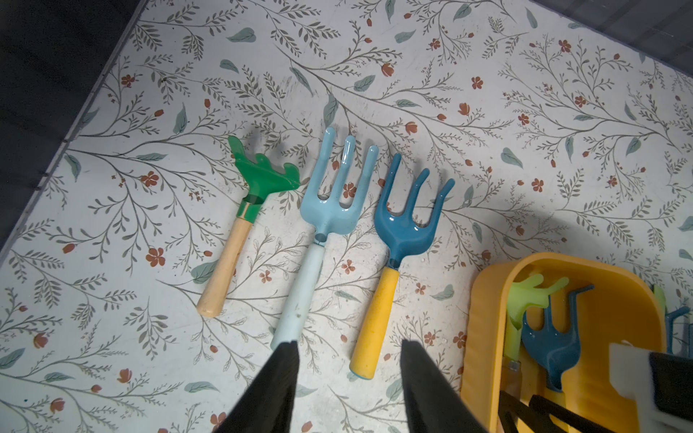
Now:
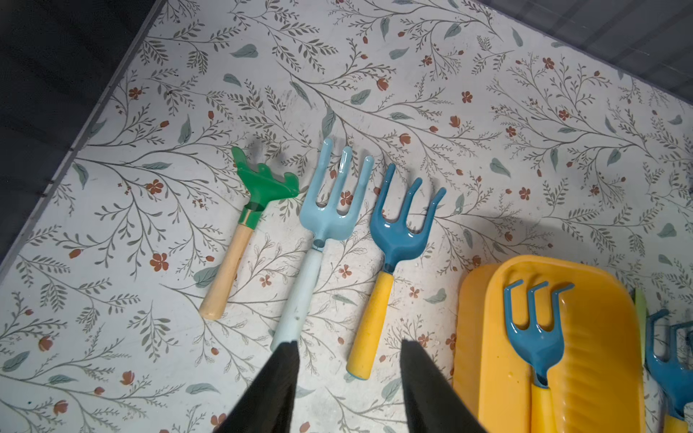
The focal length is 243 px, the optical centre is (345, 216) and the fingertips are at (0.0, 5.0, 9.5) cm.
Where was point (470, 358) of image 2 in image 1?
[482, 357]
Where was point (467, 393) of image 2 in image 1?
[478, 393]
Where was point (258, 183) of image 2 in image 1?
[257, 174]
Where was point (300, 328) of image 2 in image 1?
[302, 326]
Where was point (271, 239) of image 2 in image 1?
[271, 233]
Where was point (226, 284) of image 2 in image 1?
[225, 280]
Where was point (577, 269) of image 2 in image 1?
[597, 268]
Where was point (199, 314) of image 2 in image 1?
[197, 310]
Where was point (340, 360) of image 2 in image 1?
[343, 358]
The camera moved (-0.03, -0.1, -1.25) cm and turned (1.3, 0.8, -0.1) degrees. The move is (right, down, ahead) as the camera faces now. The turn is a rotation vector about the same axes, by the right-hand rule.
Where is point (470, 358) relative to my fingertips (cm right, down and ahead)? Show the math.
Same point in image 1: (482, 357)
Lens distortion: small
Without the rotation = (482, 357) rotated by (-1.3, -0.8, 0.1) degrees = (479, 364)
Parallax in x = 479 − 470 = 9 px, too small to triangulate
Depth by eye ≈ 23.8 cm
Right of the camera ≈ 12.2 cm
Down from the camera ≈ 13.0 cm
Offset = (right, down, depth) − fingertips = (12.2, 13.0, 23.8) − (0.0, 5.0, 9.5) = (12.2, 8.0, 14.3) cm
Is that point where the fingertips would close? no
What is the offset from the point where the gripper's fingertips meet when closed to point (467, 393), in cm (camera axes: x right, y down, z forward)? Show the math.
Same point in image 1: (478, 393)
Lens distortion: small
Without the rotation = (478, 393) rotated by (-1.3, -0.8, 0.1) degrees = (476, 400)
Parallax in x = 476 − 467 = 9 px, too small to triangulate
Depth by eye ≈ 23.3 cm
Right of the camera ≈ 11.7 cm
Down from the camera ≈ 15.9 cm
Offset = (right, down, depth) − fingertips = (11.7, 15.9, 23.3) − (0.0, 5.0, 9.5) = (11.7, 10.9, 13.8) cm
Is that point where the fingertips would close? no
